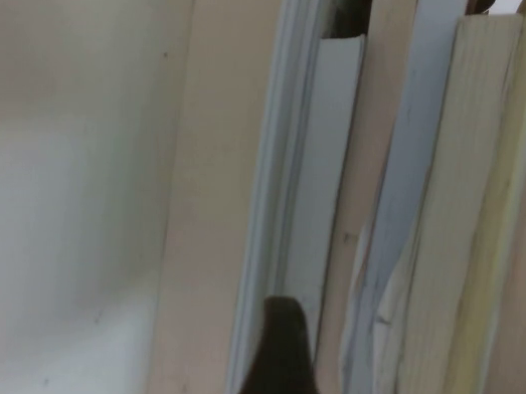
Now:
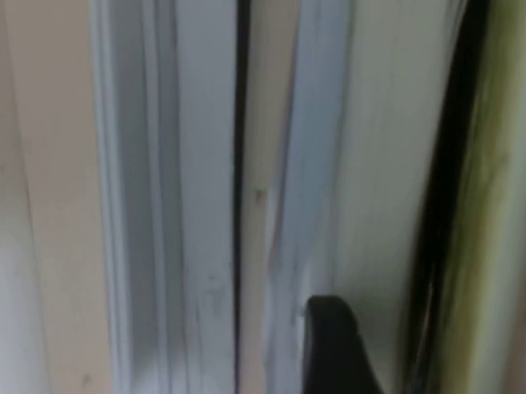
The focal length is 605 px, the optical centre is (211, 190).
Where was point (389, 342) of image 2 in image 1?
[448, 346]
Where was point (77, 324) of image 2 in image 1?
[176, 340]
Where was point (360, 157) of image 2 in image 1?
[436, 205]
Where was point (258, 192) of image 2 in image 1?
[346, 235]
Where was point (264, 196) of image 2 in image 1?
[352, 237]
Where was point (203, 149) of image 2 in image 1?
[307, 200]
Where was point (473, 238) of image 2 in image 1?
[514, 264]
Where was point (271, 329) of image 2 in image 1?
[346, 344]
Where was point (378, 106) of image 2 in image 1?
[451, 171]
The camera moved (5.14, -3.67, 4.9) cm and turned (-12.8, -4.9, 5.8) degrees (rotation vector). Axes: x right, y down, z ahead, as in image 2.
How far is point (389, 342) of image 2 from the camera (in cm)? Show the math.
Same point in image 1: (448, 346)
Lens distortion: small
Without the rotation = (448, 346) rotated by (12.8, 4.9, -5.8) degrees = (510, 184)
Shift in y = 184 - 342 = -158 px
Pixels from centre = 184 - 190 = -6 px
Depth = (focal length × move down - pixels from centre × move ahead) / shift = (605 × (-3.67) - (-6) × 4.9) / (-158) = (-2220.35 - (-29.4)) / (-158) = -2190.95 / (-158) = 13.9 cm
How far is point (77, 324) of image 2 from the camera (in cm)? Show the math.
Same point in image 1: (176, 340)
Lens distortion: small
Without the rotation = (176, 340) rotated by (12.8, 4.9, -5.8) degrees = (236, 202)
Shift in x = 236 - 77 = 159 px
Pixels from centre = 236 - 211 = 25 px
Depth = (focal length × move right - pixels from centre × move ahead) / shift = (605 × 5.14 - 25 × 4.9) / 159 = (3109.7 - 122.5) / 159 = 2987.2 / 159 = 18.8 cm
